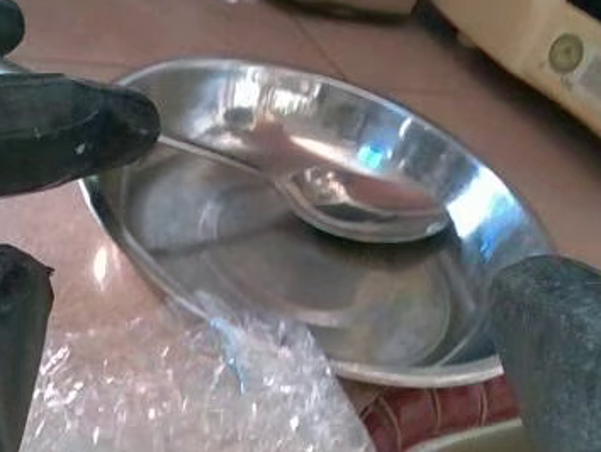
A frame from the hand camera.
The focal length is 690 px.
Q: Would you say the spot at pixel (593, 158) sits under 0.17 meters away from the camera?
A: no
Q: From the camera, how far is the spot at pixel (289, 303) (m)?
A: 0.224 meters
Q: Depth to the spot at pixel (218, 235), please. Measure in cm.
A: 23.9 centimeters
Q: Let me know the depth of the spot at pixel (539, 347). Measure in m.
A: 0.087 meters
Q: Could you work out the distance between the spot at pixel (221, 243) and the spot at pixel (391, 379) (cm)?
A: 8.4 centimeters
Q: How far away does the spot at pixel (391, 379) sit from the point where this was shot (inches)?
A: 7.1 inches
